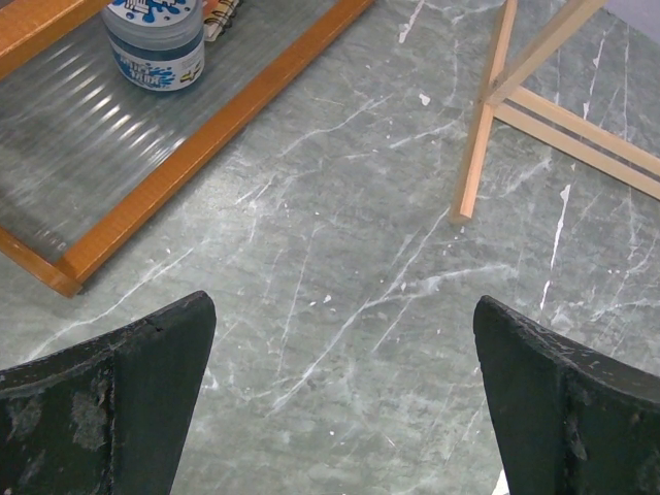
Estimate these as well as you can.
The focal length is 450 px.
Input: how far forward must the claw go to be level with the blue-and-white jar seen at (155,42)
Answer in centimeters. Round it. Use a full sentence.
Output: In the gripper's forward direction, the gap from the tips to the blue-and-white jar seen at (155,42) measures 21cm.
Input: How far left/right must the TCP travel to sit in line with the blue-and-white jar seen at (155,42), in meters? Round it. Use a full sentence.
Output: Compared with the fingertips, the blue-and-white jar seen at (155,42) sits off to the side by 0.13m to the left.
